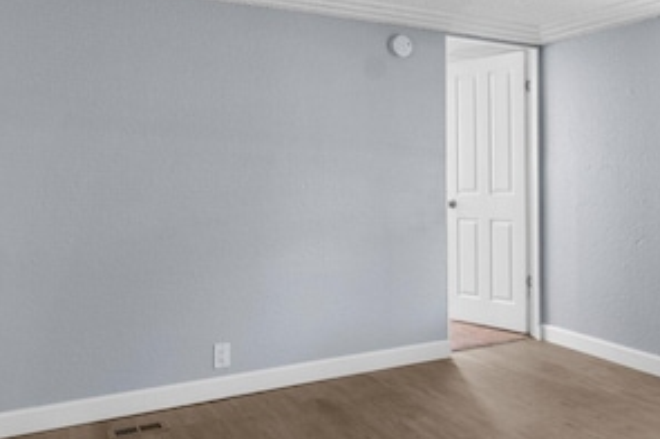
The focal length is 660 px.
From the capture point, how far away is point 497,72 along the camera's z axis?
5.22m

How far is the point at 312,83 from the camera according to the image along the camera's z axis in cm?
429

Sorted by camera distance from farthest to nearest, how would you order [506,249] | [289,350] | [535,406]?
[506,249] > [289,350] > [535,406]

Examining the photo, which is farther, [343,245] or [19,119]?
[343,245]

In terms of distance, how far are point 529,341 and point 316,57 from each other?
2.69m

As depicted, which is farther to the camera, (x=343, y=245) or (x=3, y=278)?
(x=343, y=245)

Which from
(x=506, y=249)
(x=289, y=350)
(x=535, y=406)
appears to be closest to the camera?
(x=535, y=406)

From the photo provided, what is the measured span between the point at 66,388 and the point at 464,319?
320 centimetres

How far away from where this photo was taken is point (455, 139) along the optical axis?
5.69 metres

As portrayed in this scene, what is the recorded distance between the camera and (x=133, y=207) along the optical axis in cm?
394

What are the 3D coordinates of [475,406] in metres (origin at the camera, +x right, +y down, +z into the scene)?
(0.84, 1.06, 3.74)

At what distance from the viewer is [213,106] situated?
4.07 metres

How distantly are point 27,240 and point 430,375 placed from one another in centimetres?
247

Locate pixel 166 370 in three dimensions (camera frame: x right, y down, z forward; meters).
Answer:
(-0.89, 0.85, 4.05)

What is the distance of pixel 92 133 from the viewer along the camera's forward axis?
3.85m

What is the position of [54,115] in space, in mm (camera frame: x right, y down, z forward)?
(-1412, -562, 3772)

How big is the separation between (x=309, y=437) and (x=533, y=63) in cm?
322

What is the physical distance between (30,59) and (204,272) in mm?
1455

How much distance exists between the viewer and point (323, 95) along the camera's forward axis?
14.2 feet

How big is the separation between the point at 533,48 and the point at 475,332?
92.6 inches

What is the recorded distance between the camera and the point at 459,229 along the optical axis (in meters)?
5.71

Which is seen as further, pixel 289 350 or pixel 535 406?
pixel 289 350

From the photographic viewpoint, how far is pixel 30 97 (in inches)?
147
